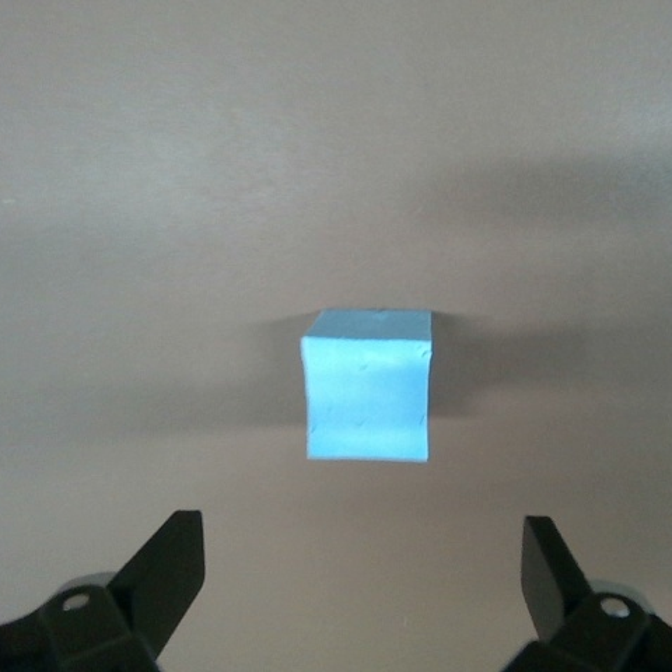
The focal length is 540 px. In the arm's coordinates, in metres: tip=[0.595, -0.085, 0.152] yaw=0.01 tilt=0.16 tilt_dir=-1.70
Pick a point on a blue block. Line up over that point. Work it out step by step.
Blue block: pixel (367, 385)
Where the gripper would land: (380, 426)
Error right in the image ~ -0.006 m
Error up in the image ~ 0.020 m
Image right, in the arm's axes = (cos(yaw), sin(yaw)) = (cos(0.01), sin(0.01)) = (1.000, 0.010)
Image up, in the arm's axes = (-sin(yaw), cos(yaw)) = (-0.010, 1.000)
Move = error right * image right + error up * image up = -0.006 * (1.000, 0.010) + 0.020 * (-0.010, 1.000) = (-0.006, 0.020) m
New position = tip + move = (0.595, -0.085) + (-0.006, 0.020) = (0.589, -0.065) m
Length of the move = sqrt((-0.006)**2 + 0.020**2) = 0.021 m
Lined up already (within 0.02 m)? 0.021 >= 0.02, so no
